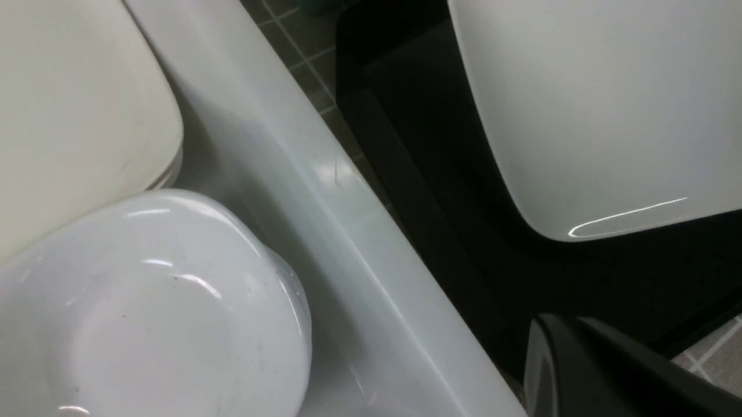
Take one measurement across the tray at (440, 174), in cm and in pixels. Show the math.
Actual span ≈ 28.3 cm
Edges: (336, 88), (695, 341)
Span in the image = √((695 - 336)² + (341 - 88)²) = 439 px
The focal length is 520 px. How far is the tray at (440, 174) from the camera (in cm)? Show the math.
Depth = focal length × actual span / span in the image = 520 × 28.3 / 439 = 33.5 cm
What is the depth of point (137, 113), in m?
0.302
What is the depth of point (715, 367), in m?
0.335
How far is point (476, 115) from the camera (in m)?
0.357
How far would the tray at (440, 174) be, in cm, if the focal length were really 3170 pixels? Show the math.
Depth = focal length × actual span / span in the image = 3170 × 28.3 / 439 = 204.4 cm
